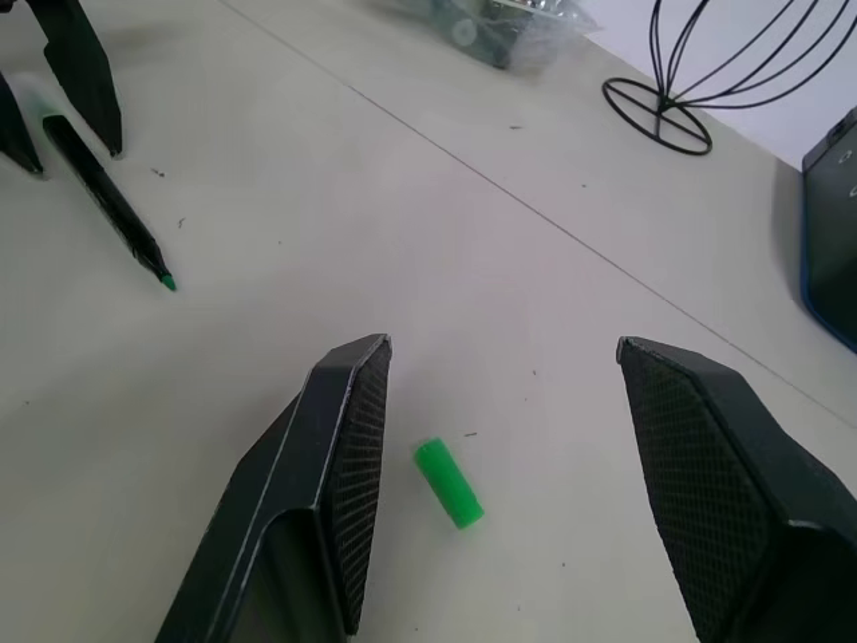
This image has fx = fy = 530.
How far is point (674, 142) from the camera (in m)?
0.507
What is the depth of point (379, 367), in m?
0.092
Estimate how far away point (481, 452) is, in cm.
20.0
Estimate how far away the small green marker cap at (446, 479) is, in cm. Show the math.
Physical size ≈ 3.1 cm
Endpoints: (424, 444), (473, 522)
Size in pixels = √((473 - 424)² + (522 - 444)²) = 92 px
Distance from the camera = focal length · physical size / size in pixels = 530 · 3.1 / 92 = 17.9 cm
